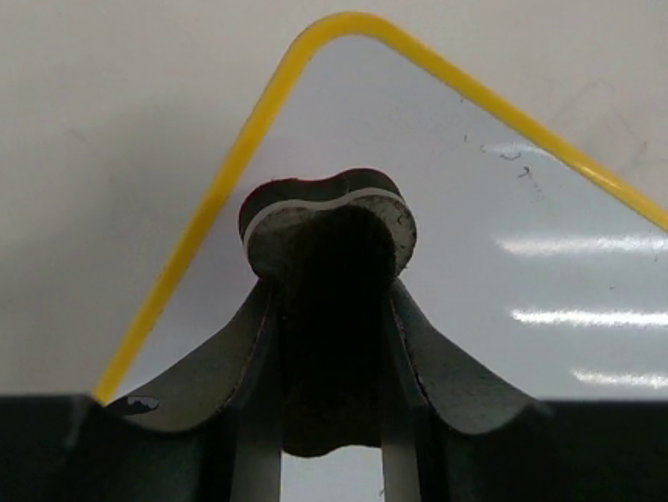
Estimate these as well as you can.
- depth reading for the point at (111,161): 0.277m.
- the small dark eraser block at pixel (326,218) distance from viewpoint: 0.131m.
- closest to lens, the point at (173,51) or the point at (54,405): The point at (54,405).
- distance from camera to the point at (144,33): 0.293m.
- the point at (116,161) camera range: 0.278m.
